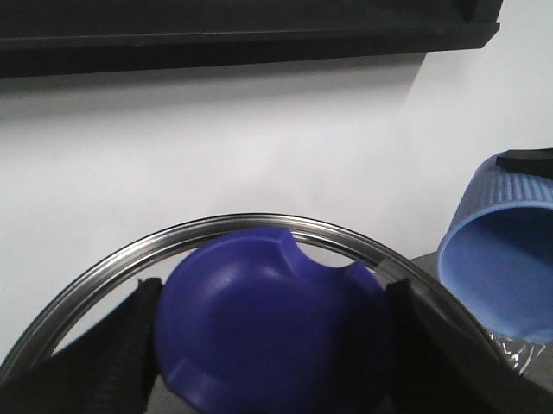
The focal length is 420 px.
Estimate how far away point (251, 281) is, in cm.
12.2
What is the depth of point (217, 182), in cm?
40.9
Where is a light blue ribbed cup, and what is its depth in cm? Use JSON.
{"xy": [496, 247], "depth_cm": 26.5}
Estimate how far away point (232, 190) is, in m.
0.421
